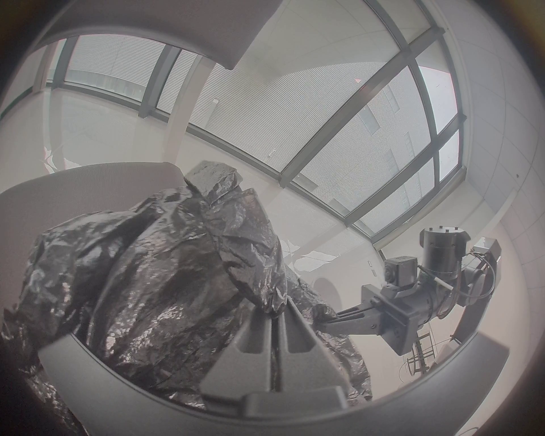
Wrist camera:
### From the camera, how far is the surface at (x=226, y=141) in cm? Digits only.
119.6

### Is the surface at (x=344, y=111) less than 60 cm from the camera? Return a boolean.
False

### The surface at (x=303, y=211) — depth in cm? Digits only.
147.0

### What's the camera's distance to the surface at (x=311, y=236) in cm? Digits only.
126.3

